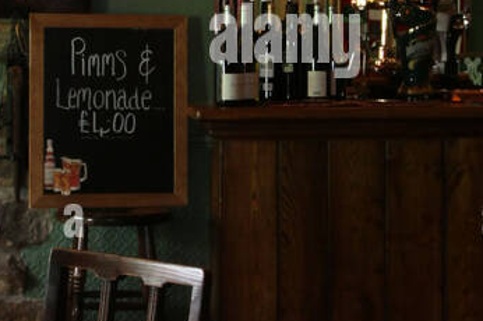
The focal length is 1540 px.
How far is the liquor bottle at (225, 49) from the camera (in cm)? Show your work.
Endpoints: (224, 7), (224, 102)
Actual span ≈ 33.9 cm
Span in pixels = 102 - 7 = 95 px
Distance from the camera = focal length * actual span / span in pixels = 1540 * 33.9 / 95 = 549.5 cm
